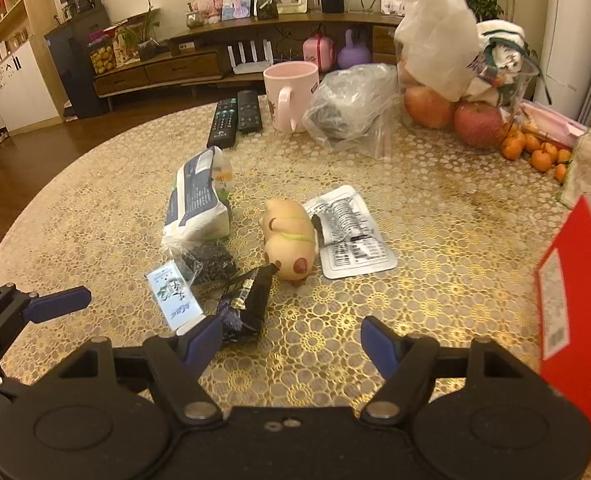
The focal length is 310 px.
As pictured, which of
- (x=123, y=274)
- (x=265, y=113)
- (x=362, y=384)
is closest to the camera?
(x=362, y=384)

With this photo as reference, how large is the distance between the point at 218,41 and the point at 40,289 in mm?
1766

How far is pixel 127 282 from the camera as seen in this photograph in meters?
0.30

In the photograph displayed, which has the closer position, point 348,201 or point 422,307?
point 422,307

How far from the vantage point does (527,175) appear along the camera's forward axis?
1.173 ft

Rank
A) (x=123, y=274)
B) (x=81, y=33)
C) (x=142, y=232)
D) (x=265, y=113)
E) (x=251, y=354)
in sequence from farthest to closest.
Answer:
(x=81, y=33) → (x=265, y=113) → (x=142, y=232) → (x=123, y=274) → (x=251, y=354)

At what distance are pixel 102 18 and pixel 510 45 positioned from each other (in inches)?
105.76

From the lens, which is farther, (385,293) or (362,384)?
(385,293)

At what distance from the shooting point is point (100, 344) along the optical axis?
0.07m

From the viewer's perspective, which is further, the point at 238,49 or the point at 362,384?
the point at 238,49

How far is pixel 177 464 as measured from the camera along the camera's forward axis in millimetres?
39

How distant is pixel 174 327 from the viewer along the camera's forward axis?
0.23 meters

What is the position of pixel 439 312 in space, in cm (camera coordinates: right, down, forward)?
(12.6, 6.2, 24.5)

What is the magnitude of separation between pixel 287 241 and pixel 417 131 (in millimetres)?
313

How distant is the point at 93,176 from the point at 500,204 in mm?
633

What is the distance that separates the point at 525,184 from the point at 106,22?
2.79m

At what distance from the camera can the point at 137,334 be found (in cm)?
25.7

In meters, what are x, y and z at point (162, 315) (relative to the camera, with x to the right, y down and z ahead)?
(-0.127, 0.071, 0.269)

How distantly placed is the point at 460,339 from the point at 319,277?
14.0 centimetres

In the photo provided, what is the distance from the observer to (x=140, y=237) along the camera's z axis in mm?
343

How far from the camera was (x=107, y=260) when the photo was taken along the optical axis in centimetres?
32.3

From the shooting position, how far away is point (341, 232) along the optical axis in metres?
0.30

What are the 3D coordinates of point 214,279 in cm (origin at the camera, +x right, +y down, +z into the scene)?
(-7.0, 3.4, 26.2)
